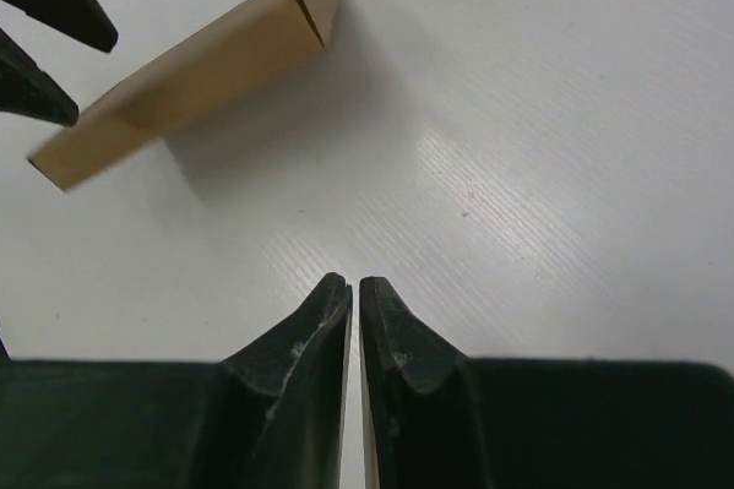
distance camera the thin kraft paper box at x=276, y=31
262 mm

The gripper needs to line up with the thin kraft paper box at x=276, y=31; what side-to-side move does that take?
left: 45 mm

